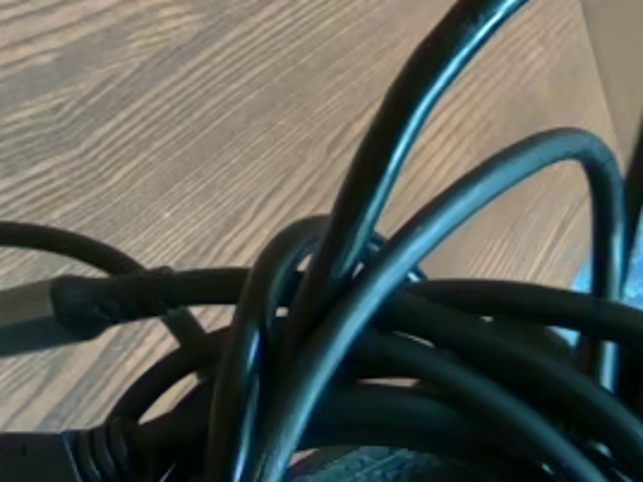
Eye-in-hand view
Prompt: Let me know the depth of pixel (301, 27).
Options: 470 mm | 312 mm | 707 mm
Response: 470 mm

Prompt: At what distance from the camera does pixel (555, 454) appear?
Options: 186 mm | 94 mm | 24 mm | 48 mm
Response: 94 mm

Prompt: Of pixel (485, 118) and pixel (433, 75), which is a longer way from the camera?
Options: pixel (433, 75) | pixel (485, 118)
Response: pixel (485, 118)

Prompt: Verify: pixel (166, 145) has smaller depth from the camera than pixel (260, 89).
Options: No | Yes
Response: Yes

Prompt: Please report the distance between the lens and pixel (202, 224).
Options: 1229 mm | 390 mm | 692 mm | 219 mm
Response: 390 mm

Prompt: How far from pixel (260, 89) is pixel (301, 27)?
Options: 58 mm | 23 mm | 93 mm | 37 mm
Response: 58 mm

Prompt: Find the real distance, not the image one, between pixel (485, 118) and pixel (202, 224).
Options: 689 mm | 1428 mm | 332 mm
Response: 332 mm

